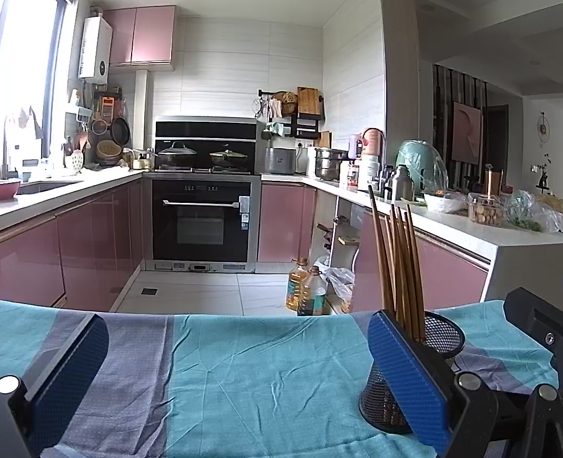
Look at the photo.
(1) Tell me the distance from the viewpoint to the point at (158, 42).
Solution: Its depth is about 7.6 ft.
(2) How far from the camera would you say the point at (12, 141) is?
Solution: 3.8 ft.
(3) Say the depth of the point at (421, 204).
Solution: Around 4.3 ft.
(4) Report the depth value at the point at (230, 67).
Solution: I'd say 9.0 ft.
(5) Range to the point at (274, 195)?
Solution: Its depth is about 8.2 ft.
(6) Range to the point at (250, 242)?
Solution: Close to 8.4 ft.
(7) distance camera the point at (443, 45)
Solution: Roughly 8.9 ft from the viewpoint.
